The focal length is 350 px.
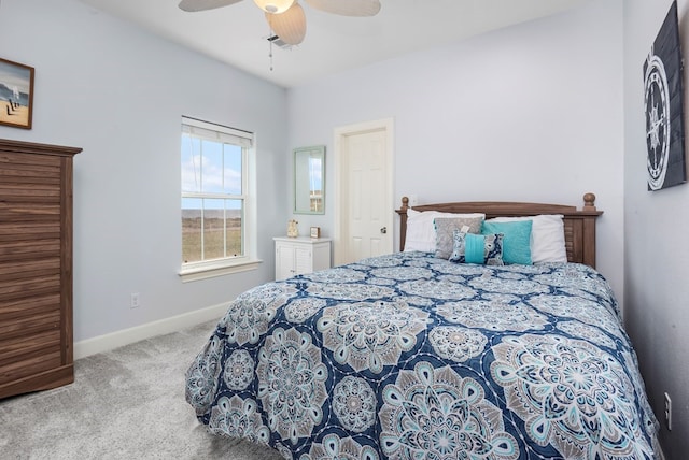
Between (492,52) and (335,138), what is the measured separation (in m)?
1.81

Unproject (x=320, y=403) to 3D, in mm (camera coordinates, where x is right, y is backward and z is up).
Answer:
(-92, -1341, -662)

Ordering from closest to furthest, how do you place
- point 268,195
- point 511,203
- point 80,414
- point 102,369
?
point 80,414 < point 102,369 < point 511,203 < point 268,195

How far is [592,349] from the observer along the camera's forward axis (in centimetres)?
101

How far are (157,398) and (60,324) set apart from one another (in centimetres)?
82

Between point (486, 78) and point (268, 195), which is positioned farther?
point (268, 195)

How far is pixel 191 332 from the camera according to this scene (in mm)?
3268

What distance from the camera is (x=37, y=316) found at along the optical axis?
7.07 ft

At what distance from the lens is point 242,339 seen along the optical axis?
1.61 metres

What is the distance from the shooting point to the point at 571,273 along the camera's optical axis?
7.09 ft

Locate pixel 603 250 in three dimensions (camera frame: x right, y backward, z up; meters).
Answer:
(2.01, -2.74, -0.16)

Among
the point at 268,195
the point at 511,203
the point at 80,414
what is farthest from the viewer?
the point at 268,195

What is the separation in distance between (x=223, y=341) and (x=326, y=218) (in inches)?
105

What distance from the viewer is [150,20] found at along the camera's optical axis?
2898 millimetres

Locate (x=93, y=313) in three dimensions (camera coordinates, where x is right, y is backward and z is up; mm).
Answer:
(-1972, -2762, -654)

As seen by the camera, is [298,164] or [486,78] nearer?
[486,78]

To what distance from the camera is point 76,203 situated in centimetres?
265

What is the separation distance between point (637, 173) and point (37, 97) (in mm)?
4007

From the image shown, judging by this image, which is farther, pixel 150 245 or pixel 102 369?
pixel 150 245

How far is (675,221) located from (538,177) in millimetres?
1654

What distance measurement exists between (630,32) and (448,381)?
2.72 metres

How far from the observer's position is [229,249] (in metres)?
4.03

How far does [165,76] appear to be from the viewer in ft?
10.5
